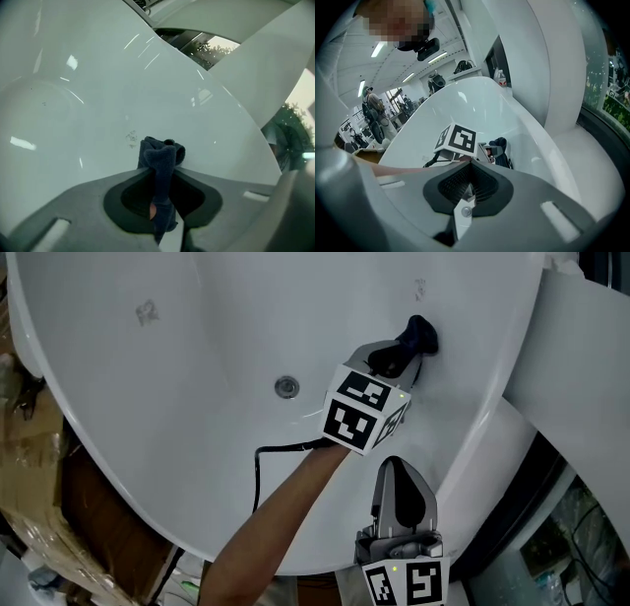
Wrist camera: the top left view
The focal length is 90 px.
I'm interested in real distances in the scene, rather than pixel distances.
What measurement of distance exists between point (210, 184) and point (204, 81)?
193 millimetres

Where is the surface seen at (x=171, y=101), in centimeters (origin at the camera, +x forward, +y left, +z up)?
(19.2, -3.1, 5.4)

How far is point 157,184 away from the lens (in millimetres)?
93

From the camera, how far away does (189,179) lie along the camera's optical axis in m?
0.071

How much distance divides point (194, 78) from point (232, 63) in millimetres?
127

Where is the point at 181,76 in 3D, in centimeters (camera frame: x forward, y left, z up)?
(19.1, -5.6, 12.0)

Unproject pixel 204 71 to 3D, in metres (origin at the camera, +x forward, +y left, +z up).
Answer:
(0.168, -0.105, 0.123)

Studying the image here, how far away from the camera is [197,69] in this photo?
0.174 m

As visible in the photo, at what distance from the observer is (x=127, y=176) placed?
0.246ft

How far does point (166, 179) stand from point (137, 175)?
0.033 meters

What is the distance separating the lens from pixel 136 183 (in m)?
0.067

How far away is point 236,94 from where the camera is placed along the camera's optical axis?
148mm

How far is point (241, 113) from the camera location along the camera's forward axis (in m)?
0.137

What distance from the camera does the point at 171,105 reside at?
0.621ft

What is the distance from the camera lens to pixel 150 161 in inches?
3.64

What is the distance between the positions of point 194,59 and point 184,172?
3.849 ft
